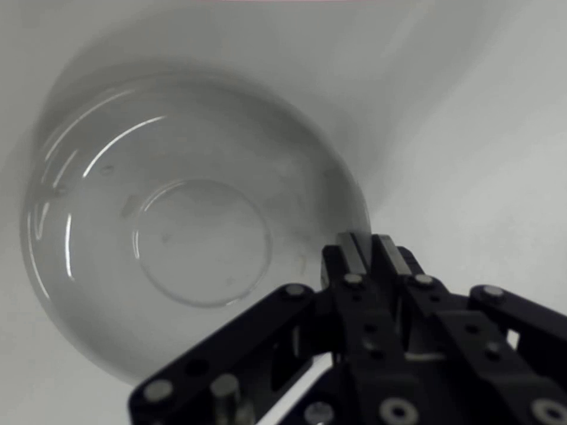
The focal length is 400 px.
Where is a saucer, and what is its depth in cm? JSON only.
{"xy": [202, 242], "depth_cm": 19.2}
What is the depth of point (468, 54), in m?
0.161
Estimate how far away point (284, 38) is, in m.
0.161
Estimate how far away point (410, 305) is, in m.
0.118
